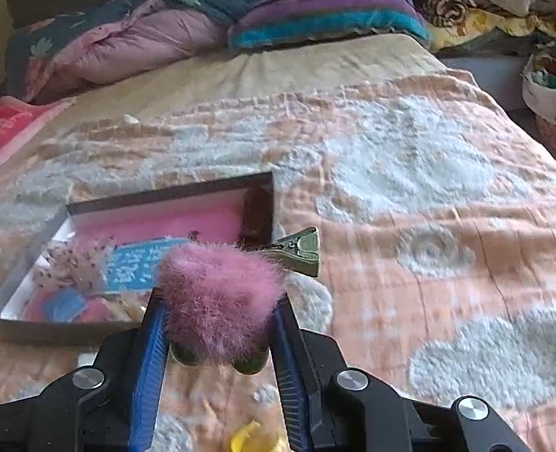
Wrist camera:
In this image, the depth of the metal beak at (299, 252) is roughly 14.2 cm.
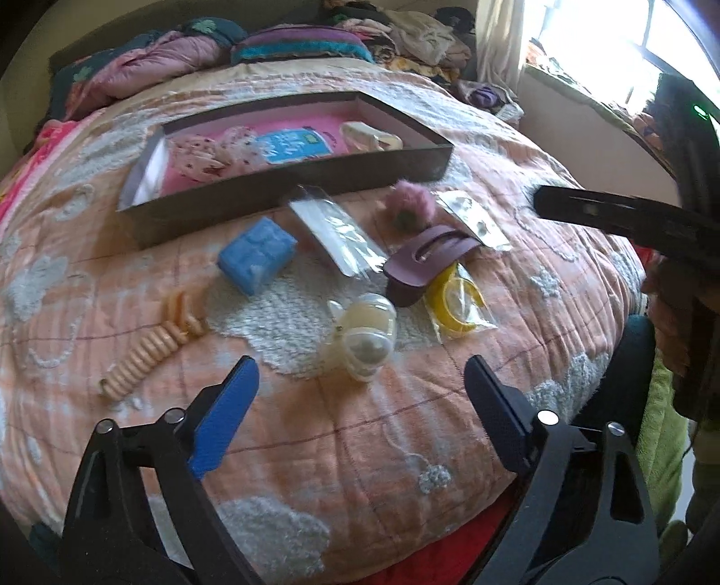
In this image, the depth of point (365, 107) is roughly 34.5 cm.
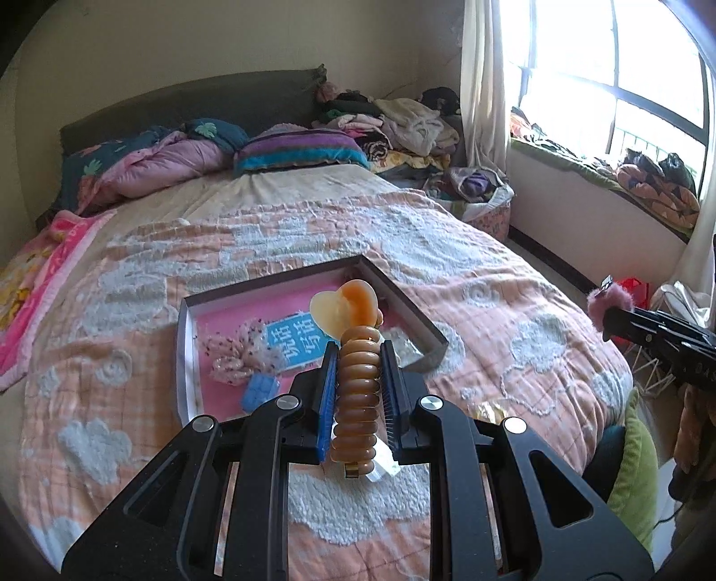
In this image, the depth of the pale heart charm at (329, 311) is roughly 13.1 cm.
